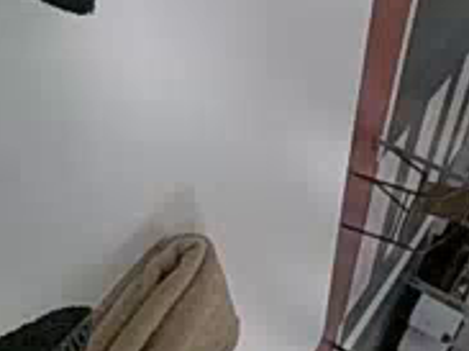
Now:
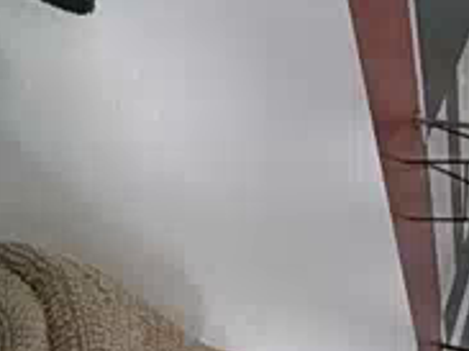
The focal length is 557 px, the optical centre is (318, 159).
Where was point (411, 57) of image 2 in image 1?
[391, 84]
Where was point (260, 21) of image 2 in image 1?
[304, 123]
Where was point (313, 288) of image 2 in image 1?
[277, 273]
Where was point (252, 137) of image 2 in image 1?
[279, 183]
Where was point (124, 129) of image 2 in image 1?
[231, 177]
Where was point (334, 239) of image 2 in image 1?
[298, 246]
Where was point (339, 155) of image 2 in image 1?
[318, 196]
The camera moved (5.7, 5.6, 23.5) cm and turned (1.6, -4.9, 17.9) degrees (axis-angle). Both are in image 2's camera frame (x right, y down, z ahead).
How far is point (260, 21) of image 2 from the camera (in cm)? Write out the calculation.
Same point in image 1: (304, 123)
Lens distortion: small
Corrected for the turn = (304, 123) rotated by (-1.6, 4.9, -17.9) degrees = (343, 137)
Shift in y = 137 − 21 = 116 px
Pixels from centre = 137 − 159 = -22 px
Depth = (focal length × move down − pixels from centre × move ahead) / shift = (557 × 5.6 − (-22) × 23.5) / 116 = (3119.2 − (-517)) / 116 = 3636.2 / 116 = 31.3 cm
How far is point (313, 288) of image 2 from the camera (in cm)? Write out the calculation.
Same point in image 1: (277, 273)
Lens distortion: small
Corrected for the turn = (277, 273) rotated by (-1.6, 4.9, -17.9) degrees = (363, 289)
Shift in x = 363 − 313 = 50 px
Pixels from centre = 363 − 318 = 45 px
Depth = (focal length × move right − pixels from centre × move ahead) / shift = (557 × 5.7 − 45 × 23.5) / 50 = (3174.9 − 1057.5) / 50 = 2117.4 / 50 = 42.3 cm
